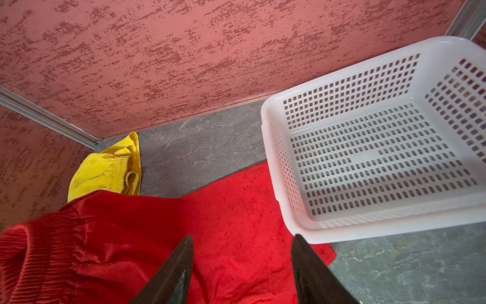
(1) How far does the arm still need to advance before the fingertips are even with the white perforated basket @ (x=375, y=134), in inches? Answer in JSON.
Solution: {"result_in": 10.5}
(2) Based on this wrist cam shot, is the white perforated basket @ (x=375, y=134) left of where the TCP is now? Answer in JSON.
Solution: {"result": false}
